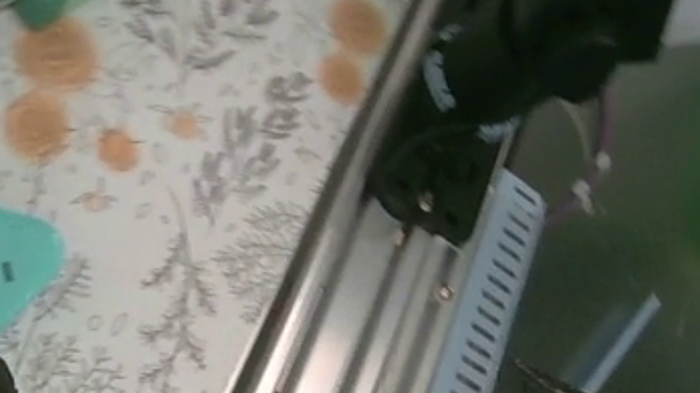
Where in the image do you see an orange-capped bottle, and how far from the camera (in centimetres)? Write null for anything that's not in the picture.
null

6 cm forward along the gripper axis — would that still leave it short of the rail at [293, 377]? Write 1 for yes and 0 for no. Write null for anything that's not in the picture.
1

